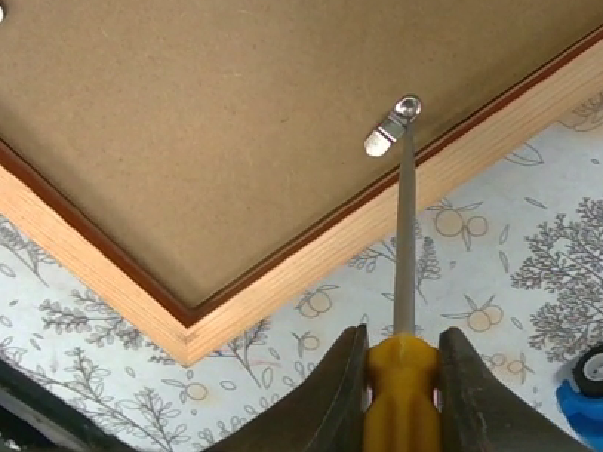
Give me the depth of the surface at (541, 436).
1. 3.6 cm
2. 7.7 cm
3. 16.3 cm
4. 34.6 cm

2

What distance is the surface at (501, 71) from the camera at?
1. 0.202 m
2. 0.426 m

1

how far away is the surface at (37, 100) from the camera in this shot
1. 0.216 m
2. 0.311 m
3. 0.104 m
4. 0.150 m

1

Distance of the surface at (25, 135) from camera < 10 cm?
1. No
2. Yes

1

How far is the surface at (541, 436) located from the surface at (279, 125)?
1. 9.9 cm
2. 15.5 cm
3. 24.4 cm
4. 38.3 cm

2

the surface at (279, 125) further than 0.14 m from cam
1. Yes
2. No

1

